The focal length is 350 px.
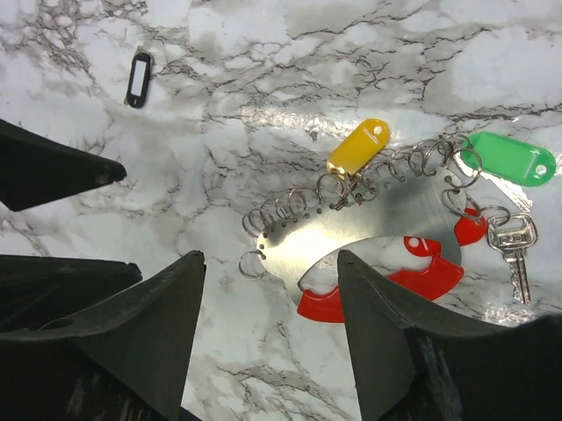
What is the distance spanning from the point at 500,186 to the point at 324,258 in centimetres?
12.1

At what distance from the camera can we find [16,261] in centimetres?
14.4

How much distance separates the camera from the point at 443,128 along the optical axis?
210mm

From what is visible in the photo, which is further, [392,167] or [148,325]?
[392,167]

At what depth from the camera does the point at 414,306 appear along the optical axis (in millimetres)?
84

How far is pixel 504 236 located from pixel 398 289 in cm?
14.2

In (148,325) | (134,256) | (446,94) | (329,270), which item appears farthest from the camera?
(134,256)

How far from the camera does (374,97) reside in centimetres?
22.6

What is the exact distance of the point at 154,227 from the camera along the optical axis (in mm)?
321

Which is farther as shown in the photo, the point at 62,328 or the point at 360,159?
the point at 360,159

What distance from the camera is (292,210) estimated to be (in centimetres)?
25.9

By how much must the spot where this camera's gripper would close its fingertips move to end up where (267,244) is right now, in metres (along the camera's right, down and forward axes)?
(-0.006, 0.005, 0.122)

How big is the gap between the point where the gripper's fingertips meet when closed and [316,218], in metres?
0.108

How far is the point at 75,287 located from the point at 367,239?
0.174 metres

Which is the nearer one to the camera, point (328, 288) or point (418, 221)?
point (418, 221)

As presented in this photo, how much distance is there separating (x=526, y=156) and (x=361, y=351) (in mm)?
160

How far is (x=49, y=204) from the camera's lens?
15.30 inches

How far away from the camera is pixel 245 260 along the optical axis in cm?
28.1

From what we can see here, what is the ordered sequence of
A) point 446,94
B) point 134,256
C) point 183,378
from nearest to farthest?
point 183,378
point 446,94
point 134,256

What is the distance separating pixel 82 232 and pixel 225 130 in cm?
21.3

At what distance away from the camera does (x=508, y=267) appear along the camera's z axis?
0.663 ft

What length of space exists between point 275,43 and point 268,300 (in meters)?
0.196

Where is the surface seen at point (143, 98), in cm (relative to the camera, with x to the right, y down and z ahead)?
(-12.6, -10.3, 31.0)

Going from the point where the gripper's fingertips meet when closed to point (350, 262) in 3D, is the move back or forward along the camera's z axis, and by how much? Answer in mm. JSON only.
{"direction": "back", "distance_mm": 25}

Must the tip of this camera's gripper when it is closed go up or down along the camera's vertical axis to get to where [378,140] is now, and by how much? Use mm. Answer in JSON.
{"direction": "up", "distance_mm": 66}

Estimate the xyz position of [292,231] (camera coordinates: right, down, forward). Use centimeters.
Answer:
(0.7, 1.5, 26.1)

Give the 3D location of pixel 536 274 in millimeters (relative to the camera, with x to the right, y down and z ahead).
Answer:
(146, 36, 196)
